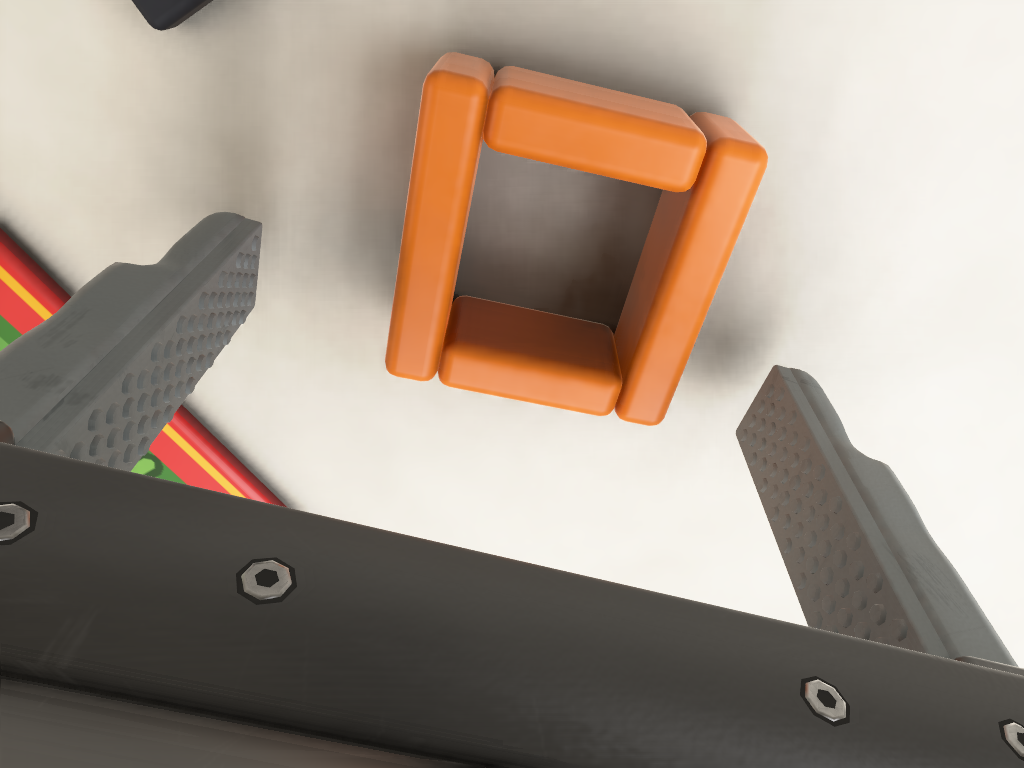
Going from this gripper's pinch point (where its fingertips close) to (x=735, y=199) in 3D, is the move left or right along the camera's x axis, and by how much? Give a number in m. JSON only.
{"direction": "right", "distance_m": 0.038}

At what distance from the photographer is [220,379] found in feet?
0.577

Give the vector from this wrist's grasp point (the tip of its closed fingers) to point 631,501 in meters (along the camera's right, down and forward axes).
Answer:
(0.032, 0.043, 0.041)

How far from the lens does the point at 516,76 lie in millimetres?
124

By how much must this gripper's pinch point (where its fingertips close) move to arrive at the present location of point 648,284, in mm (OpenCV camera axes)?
(26, -9, -11)

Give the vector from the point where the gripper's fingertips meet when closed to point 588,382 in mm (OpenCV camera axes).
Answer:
(14, 10, -9)

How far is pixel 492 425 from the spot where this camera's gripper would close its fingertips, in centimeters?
3.6

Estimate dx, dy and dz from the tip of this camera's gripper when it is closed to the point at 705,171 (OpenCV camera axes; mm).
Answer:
(32, -26, -31)

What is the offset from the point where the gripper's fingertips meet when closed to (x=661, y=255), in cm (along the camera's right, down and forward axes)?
(2.8, -1.4, -1.7)

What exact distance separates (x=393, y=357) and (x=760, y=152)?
0.253 feet

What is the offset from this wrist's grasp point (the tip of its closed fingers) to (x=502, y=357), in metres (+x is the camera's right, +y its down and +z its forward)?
(-0.003, 0.005, -0.011)

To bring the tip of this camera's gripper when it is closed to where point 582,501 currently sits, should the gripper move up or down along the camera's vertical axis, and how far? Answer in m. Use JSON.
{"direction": "down", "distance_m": 0.043}

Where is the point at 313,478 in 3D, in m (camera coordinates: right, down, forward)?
(-0.054, 0.026, 0.192)

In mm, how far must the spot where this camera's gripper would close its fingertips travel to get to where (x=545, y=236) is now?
22

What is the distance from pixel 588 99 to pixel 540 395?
0.057 metres

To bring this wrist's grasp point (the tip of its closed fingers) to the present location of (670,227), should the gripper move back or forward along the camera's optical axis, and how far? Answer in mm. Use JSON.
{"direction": "back", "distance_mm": 19}

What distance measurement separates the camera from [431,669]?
5.5 cm

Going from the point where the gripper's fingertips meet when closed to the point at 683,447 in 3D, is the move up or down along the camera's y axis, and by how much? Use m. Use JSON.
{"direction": "down", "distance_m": 0.027}

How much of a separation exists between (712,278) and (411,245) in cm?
5.6

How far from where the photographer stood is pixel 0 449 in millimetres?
61
